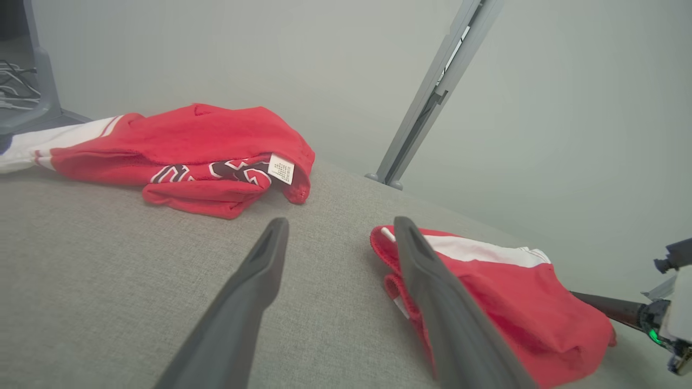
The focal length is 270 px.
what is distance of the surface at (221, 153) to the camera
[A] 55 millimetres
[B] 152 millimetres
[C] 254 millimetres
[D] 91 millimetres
C
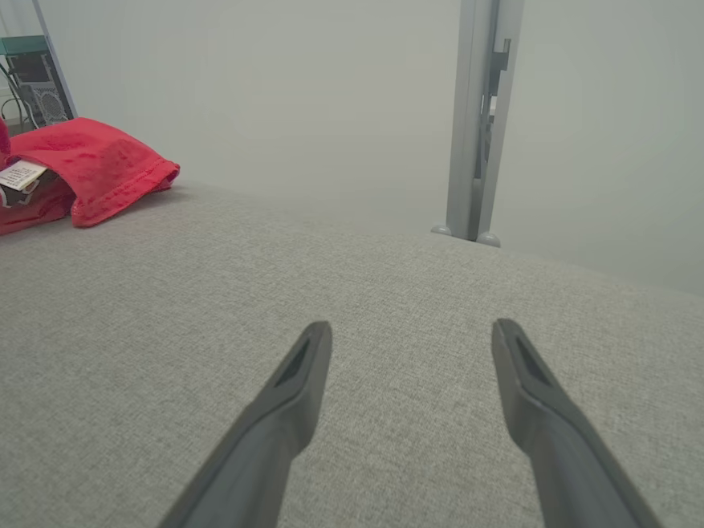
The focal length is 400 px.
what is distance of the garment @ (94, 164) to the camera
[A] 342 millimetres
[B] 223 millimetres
A
